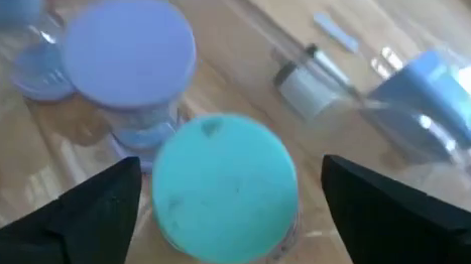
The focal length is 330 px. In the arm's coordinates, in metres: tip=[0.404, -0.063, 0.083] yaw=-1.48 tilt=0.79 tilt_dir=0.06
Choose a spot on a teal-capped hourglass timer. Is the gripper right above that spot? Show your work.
Teal-capped hourglass timer: at (223, 188)
Going straight down, the gripper lands at: (238, 167)
Error right in the image ≈ -0.006 m
Error up in the image ≈ -0.011 m
Image right, in the arm's axes = (cos(yaw), sin(yaw)) = (cos(-1.48), sin(-1.48)) = (0.091, -0.996)
Image up, in the arm's axes = (-sin(yaw), cos(yaw)) = (0.996, 0.091)
Move = error right · image right + error up · image up = -0.006 · (0.091, -0.996) + (-0.011) · (0.996, 0.091) = (-0.012, 0.005) m
New position = tip + move = (0.404, -0.063) + (-0.012, 0.005) = (0.392, -0.058) m
Length of the move = √((-0.012)² + 0.005²) = 0.013 m
Lined up (within 0.02 m)? 0.013 < 0.02, so yes
